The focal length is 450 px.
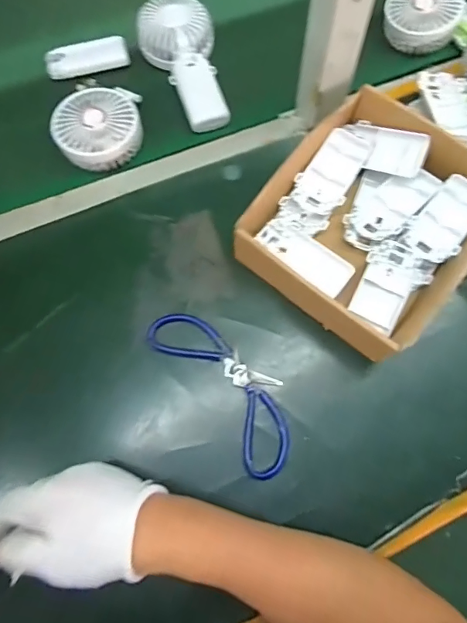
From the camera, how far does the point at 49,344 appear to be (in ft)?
1.441

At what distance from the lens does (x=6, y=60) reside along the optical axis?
0.589 meters

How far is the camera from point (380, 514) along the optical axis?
1.290 feet

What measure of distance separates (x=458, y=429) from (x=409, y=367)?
6.9 centimetres

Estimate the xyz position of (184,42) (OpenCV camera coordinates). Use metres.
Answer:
(-0.057, -0.312, 0.498)

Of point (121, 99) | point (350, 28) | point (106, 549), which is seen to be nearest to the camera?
point (106, 549)

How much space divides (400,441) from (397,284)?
0.143m

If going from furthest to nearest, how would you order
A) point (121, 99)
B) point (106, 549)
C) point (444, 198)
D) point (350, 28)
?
1. point (121, 99)
2. point (444, 198)
3. point (350, 28)
4. point (106, 549)

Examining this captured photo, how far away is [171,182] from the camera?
18.33 inches

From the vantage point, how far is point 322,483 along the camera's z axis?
40.3 cm

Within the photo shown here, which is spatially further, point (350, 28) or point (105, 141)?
point (105, 141)

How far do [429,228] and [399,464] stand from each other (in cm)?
22.3

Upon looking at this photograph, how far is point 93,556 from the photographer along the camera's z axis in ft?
1.023

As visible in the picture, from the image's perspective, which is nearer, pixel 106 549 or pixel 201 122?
pixel 106 549

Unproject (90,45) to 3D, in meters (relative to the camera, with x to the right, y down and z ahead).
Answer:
(-0.172, -0.321, 0.526)

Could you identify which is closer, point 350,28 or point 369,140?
point 350,28

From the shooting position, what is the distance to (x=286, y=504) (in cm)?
39.5

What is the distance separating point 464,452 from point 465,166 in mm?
268

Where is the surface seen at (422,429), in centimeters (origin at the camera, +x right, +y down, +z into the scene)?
(17.1, 10.5, 40.5)

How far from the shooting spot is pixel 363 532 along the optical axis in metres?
0.391

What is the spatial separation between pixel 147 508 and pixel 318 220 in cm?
29.5

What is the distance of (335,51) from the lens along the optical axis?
1.253ft

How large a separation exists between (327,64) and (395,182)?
13.5cm
